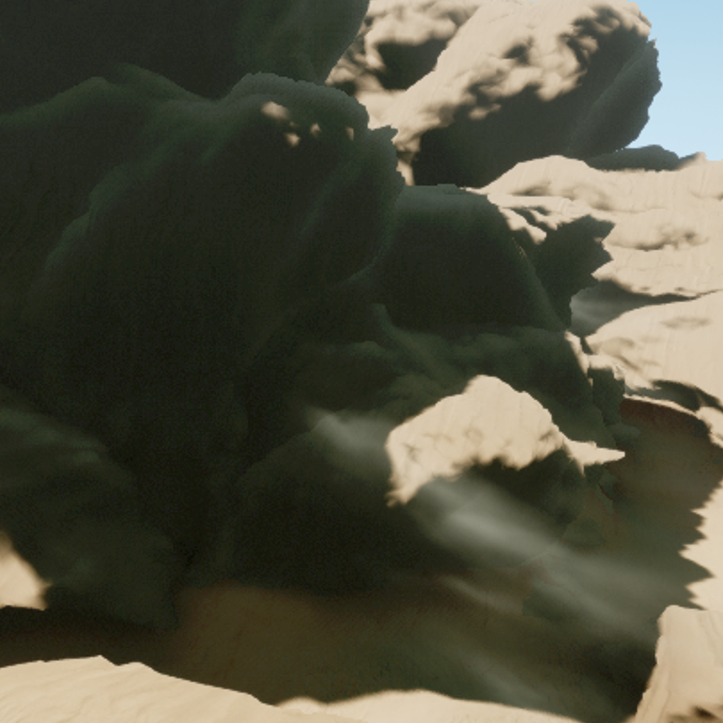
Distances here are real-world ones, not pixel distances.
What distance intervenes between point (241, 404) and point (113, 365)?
7.67 m

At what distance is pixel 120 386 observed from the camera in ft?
106

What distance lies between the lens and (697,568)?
37.3 meters

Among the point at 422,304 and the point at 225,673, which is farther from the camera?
the point at 422,304

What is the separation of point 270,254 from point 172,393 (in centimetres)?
973

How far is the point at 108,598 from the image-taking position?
78.2 ft

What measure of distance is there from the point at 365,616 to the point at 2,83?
1651 inches

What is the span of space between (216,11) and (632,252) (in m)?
55.1

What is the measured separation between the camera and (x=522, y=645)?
27.8 meters

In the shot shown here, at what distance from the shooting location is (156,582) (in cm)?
2616

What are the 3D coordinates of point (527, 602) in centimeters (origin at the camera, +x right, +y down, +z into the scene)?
(870, 1281, 3008)

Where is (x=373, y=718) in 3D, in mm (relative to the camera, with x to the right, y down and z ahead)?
(445, 13789, 21311)

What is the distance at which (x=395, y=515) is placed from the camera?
2543cm

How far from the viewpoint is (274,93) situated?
3554cm

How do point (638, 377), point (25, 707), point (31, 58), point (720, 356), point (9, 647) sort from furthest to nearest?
point (638, 377) → point (720, 356) → point (31, 58) → point (9, 647) → point (25, 707)

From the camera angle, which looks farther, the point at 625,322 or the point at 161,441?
the point at 625,322

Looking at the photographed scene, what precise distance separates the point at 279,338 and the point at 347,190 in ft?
34.5

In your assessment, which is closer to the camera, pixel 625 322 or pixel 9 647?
pixel 9 647

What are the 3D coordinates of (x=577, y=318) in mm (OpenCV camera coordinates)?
(28542, -5445, 78492)

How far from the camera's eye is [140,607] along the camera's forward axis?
2446 centimetres

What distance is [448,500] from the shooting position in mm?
26302

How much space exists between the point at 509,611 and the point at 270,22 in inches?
1867

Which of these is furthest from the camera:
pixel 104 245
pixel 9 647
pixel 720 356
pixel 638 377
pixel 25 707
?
pixel 638 377
